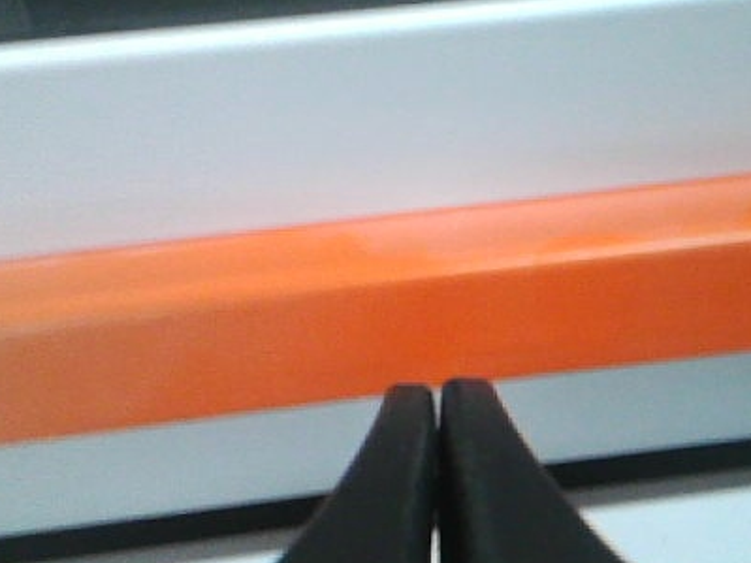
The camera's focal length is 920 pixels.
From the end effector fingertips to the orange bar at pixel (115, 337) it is 58 mm.
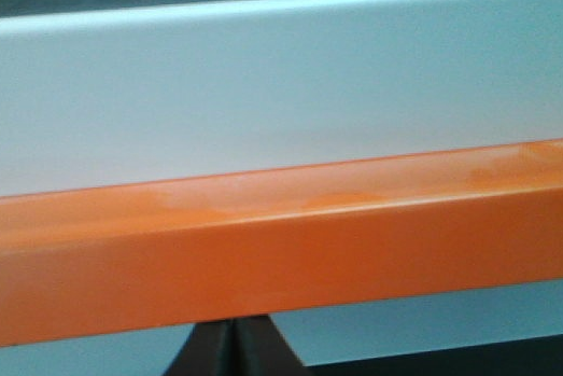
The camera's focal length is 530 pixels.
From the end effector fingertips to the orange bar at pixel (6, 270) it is 50 mm.
